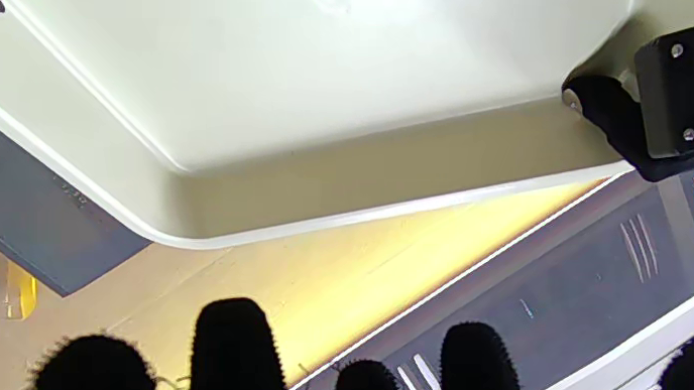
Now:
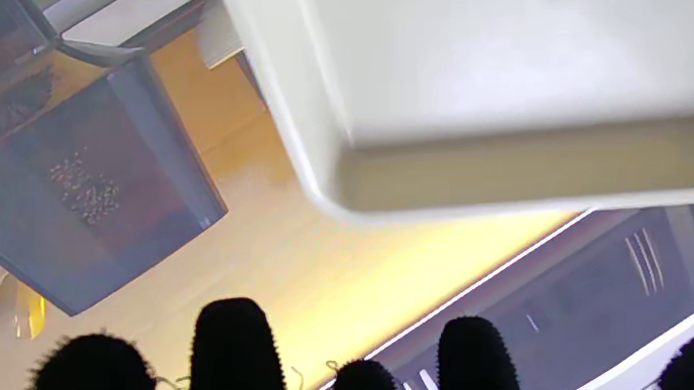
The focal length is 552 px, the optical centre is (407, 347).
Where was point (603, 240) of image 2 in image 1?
[599, 225]
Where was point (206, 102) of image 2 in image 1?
hidden
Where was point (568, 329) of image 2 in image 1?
[562, 314]
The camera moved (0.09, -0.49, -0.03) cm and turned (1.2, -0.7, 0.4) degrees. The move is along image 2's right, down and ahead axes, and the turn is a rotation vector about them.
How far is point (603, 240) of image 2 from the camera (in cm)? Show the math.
Match in image 1: (599, 225)
Lens distortion: small
Without the rotation = (599, 225) rotated by (-1.2, 0.7, -0.4) degrees = (605, 235)
Disparity in y = 235 − 240 = -5 px, too small to triangulate
Estimated depth ≈ 63.9 cm
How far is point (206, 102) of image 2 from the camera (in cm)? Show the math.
Match in image 1: hidden, so can't triangulate
Estimated depth ≈ 46.2 cm
